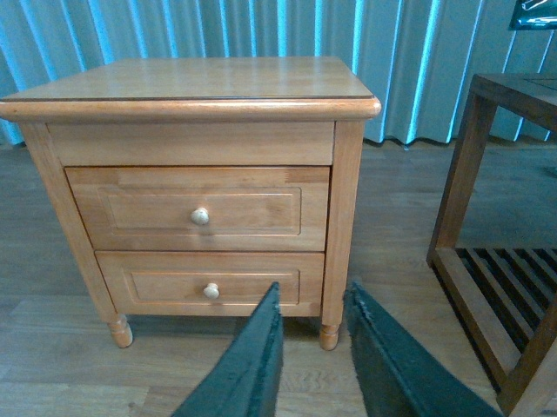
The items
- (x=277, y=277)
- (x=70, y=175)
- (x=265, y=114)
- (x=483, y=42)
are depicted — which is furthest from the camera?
(x=483, y=42)

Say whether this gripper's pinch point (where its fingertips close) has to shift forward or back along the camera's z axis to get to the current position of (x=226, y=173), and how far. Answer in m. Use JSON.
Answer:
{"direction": "forward", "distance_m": 0.374}

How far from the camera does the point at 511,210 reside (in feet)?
3.558

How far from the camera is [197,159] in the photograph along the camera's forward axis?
1.523 ft

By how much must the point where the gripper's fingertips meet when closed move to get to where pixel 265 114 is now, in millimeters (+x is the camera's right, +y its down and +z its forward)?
(-24, -142, 319)

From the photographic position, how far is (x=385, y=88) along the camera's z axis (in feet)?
4.727

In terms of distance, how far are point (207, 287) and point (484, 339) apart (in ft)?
1.665

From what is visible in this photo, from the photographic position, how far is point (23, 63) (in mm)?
1426

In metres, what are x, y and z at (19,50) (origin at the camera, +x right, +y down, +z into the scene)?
(-1.059, -0.661, 1.399)

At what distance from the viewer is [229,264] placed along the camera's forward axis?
559 mm

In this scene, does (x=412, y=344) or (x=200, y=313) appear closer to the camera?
(x=412, y=344)

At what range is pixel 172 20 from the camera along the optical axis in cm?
134.3

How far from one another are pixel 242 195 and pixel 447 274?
54.3cm

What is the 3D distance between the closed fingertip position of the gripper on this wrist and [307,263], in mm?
460

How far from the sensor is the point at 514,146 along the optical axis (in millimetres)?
1509

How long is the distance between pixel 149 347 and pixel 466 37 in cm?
147.1

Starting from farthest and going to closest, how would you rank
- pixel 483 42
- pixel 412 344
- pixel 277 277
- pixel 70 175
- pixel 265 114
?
pixel 483 42, pixel 277 277, pixel 70 175, pixel 265 114, pixel 412 344

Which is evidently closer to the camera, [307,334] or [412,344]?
[412,344]

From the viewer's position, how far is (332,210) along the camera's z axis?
19.58 inches

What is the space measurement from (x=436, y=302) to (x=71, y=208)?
2.429ft

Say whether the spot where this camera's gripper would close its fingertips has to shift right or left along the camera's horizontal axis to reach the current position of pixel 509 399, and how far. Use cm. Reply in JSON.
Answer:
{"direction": "right", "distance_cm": 36.1}

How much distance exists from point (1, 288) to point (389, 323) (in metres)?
1.053

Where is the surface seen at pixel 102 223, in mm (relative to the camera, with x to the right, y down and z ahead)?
(-269, 17, 524)

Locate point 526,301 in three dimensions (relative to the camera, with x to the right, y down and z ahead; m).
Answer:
(0.494, 0.179, 0.686)

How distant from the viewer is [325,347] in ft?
2.206

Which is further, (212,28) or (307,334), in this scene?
(212,28)

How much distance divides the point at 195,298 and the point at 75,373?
0.287 meters
